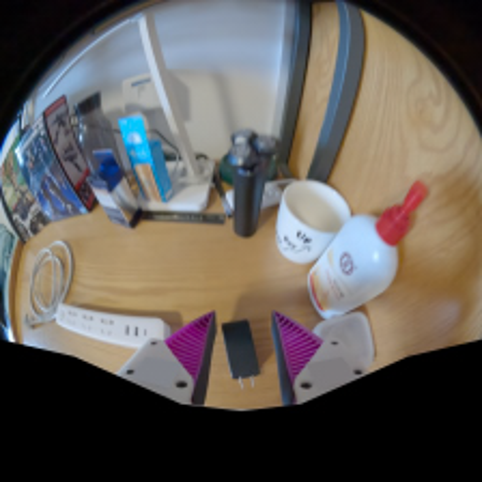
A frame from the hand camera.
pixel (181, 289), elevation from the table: 0 cm
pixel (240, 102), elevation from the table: 14 cm
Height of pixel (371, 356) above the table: 4 cm
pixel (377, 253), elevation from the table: 15 cm
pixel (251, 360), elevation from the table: 4 cm
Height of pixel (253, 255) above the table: 0 cm
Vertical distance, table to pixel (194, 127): 8 cm
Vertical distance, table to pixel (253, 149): 15 cm
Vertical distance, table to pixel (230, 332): 4 cm
